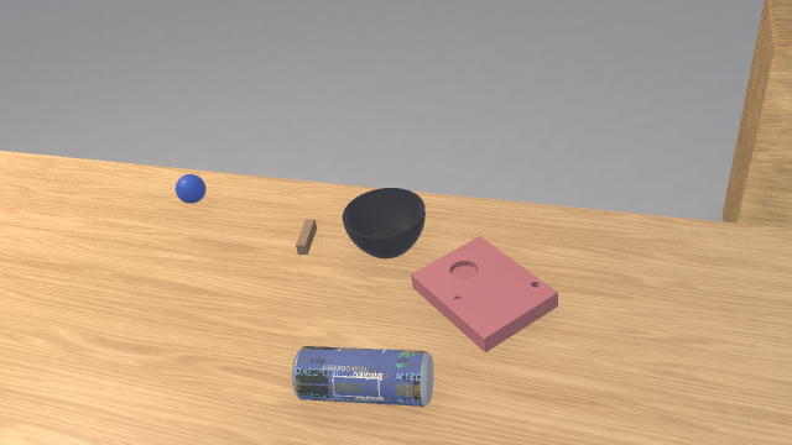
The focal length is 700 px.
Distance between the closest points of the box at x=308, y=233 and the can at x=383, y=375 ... 19.5cm
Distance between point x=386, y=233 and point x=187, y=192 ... 30.4cm
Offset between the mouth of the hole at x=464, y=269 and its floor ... 0.8cm
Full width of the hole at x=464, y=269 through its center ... 3.3cm
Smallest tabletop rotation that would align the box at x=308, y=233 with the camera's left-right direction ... 82 degrees
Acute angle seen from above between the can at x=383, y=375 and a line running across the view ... 9 degrees
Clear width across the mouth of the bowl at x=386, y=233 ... 9.7cm
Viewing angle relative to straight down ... 53 degrees
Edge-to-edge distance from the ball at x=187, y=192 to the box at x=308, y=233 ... 18.2cm
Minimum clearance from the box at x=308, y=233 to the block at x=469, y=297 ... 15.6cm
